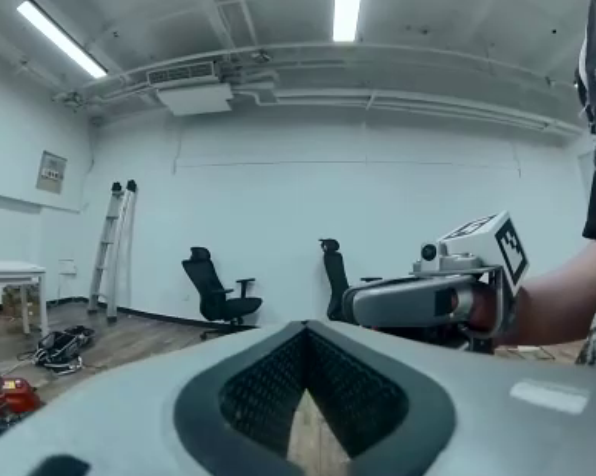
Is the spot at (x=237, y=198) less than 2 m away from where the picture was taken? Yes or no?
No.
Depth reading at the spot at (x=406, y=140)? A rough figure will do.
Roughly 2.7 m.
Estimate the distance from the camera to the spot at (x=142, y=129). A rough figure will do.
Roughly 2.9 m.
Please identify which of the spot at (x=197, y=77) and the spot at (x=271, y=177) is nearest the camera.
The spot at (x=197, y=77).
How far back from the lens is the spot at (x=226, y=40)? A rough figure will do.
Roughly 1.9 m.
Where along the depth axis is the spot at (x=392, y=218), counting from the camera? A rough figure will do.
Roughly 2.7 m.
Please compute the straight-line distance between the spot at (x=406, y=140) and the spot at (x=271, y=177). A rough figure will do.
Roughly 1.8 m.
